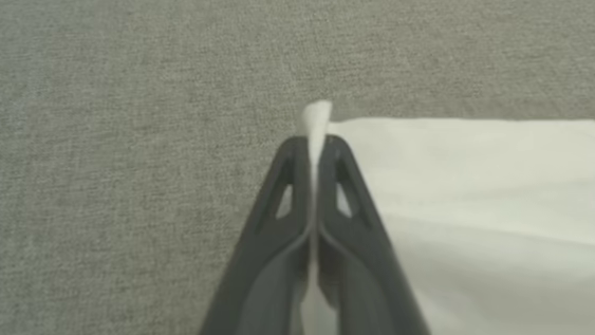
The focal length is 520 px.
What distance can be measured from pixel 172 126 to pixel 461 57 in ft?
0.352

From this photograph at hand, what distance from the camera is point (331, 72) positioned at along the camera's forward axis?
182 millimetres

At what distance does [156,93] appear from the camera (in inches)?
6.90

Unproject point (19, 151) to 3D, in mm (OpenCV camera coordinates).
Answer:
(-87, -5, 161)

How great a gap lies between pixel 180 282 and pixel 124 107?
2.62 inches

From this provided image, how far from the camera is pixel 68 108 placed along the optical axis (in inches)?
6.73

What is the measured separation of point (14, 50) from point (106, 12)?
0.038m

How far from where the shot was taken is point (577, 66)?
0.185 meters

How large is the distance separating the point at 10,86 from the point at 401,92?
0.137 meters

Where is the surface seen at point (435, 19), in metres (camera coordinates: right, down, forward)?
(0.056, -0.060, 0.203)

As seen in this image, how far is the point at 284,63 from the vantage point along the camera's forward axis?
0.184m

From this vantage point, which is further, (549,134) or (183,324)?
(549,134)

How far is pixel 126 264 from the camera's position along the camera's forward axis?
140mm

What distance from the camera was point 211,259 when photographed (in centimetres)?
14.0

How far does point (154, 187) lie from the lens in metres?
0.153

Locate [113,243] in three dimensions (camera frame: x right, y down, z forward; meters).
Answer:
(-0.050, 0.021, 0.143)

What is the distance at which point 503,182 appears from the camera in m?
0.149

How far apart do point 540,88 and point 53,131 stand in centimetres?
16.6

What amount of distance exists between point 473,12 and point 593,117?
0.065 metres

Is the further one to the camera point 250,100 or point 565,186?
point 250,100
